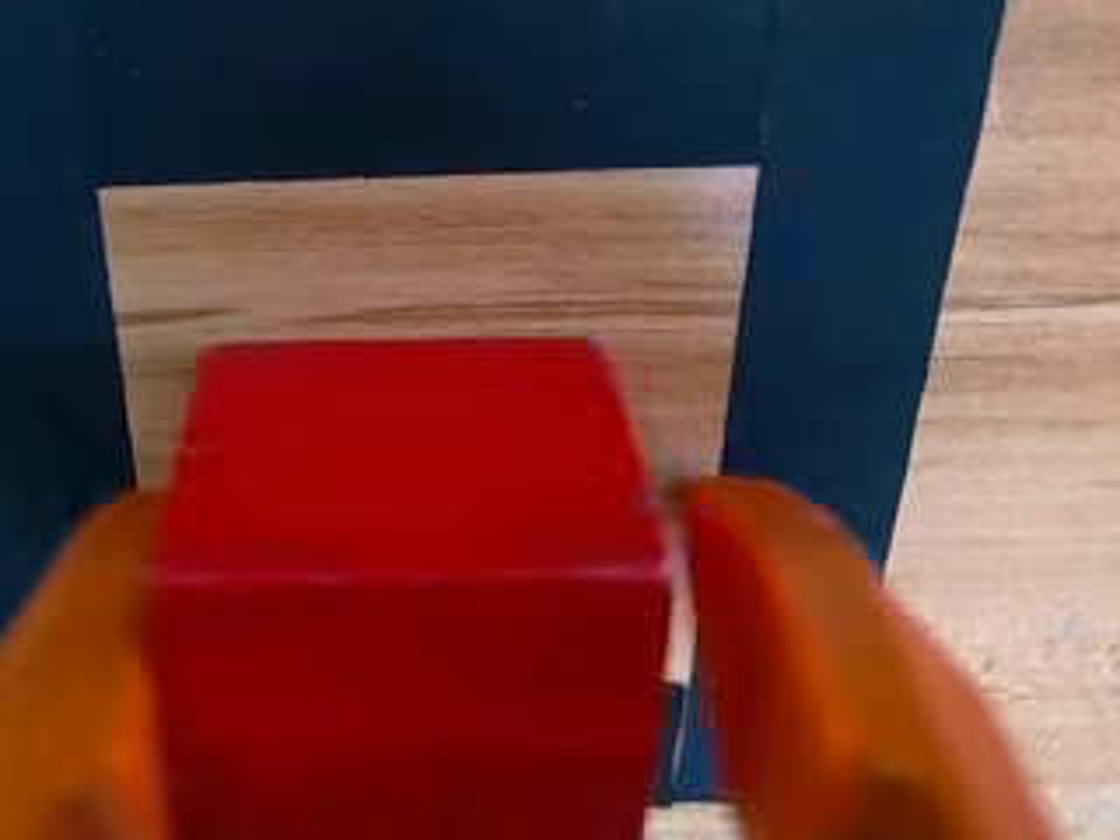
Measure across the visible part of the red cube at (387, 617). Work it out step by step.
Real size ≈ 3.9 cm
Edges: (148, 617), (666, 617)
Size in the image = 666 - 148 = 518 px
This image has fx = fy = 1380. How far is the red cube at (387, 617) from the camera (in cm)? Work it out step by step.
Depth = focal length × real size / size in the image = 1380 × 3.9 / 518 = 10.4 cm
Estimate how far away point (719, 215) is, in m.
0.131
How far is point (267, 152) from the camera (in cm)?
12.8
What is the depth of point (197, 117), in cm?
12.6
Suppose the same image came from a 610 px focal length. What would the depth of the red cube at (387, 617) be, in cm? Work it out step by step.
Depth = focal length × real size / size in the image = 610 × 3.9 / 518 = 4.6 cm
